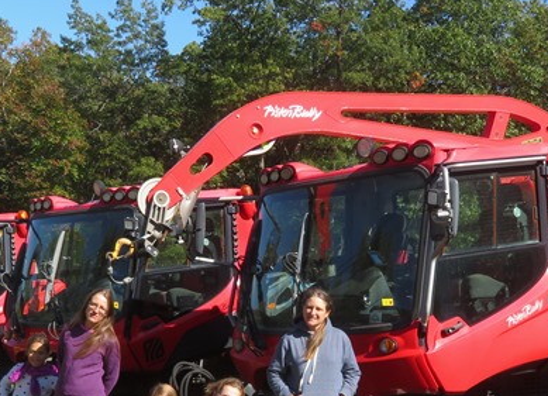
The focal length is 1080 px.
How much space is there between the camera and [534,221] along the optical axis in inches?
319

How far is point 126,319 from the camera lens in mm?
10557

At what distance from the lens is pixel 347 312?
25.4 feet

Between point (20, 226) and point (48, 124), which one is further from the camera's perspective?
point (48, 124)

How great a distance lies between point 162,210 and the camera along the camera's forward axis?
29.3 ft

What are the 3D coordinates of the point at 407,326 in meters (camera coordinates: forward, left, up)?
(7.33, -0.92, -0.88)

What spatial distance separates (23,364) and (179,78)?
2780cm

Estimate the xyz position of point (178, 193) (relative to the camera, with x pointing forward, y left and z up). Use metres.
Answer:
(9.00, 0.80, 0.03)

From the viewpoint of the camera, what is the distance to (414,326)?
7305mm

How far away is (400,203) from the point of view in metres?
7.72

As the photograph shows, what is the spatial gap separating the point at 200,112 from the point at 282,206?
23279 millimetres

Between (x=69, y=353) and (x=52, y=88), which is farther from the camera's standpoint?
(x=52, y=88)

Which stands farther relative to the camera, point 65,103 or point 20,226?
point 65,103

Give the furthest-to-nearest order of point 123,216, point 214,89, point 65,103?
point 65,103 → point 214,89 → point 123,216

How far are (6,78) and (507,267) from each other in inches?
1502

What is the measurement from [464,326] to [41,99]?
31.6 m

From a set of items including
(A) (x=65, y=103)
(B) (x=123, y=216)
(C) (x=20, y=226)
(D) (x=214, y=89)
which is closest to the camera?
(B) (x=123, y=216)

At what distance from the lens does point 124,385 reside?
36.2 ft

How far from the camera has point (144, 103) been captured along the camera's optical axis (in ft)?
114

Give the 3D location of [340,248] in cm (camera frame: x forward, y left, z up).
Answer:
(796, -49, -38)

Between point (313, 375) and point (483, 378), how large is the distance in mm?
1422

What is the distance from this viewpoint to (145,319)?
10667 millimetres

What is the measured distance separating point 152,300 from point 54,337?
1047 millimetres
